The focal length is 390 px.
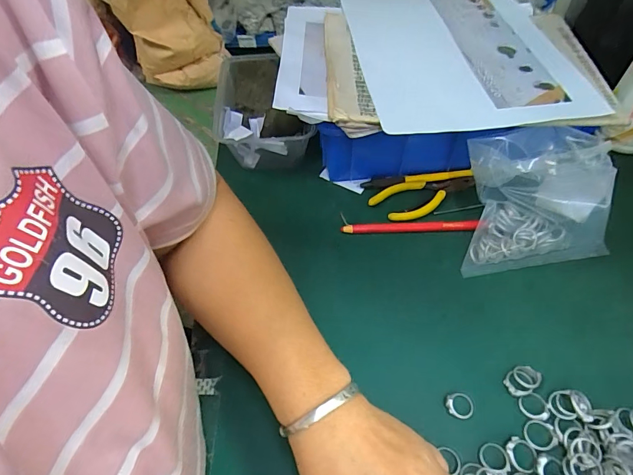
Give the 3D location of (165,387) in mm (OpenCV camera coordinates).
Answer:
(-81, 81, 212)

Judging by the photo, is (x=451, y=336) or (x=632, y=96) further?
(x=632, y=96)

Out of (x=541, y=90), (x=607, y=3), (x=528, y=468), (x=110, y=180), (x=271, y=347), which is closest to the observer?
(x=110, y=180)

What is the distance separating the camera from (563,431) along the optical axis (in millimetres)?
293

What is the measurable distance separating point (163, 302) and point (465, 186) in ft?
1.109

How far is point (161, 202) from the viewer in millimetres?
225

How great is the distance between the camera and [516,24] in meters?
0.459

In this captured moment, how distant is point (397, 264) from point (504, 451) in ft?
0.565

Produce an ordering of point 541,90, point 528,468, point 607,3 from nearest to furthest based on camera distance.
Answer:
1. point 528,468
2. point 541,90
3. point 607,3

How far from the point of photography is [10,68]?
144 millimetres

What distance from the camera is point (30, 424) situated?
6.16 inches

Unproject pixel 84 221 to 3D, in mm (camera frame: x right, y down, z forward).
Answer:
(-106, -7, 180)

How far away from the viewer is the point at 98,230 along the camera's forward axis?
18.7 centimetres

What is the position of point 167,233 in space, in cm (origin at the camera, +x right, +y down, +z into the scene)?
(-9.8, -0.3, 25.7)

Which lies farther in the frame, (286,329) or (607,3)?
(607,3)

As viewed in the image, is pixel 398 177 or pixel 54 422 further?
pixel 398 177

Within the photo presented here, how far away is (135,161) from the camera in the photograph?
211 mm

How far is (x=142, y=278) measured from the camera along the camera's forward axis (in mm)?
214

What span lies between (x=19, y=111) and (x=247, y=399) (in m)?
0.245

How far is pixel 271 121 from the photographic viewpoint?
45.5 cm

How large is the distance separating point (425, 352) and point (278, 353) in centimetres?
14.8

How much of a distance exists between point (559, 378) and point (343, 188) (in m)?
0.271

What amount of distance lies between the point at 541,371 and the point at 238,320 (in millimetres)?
247
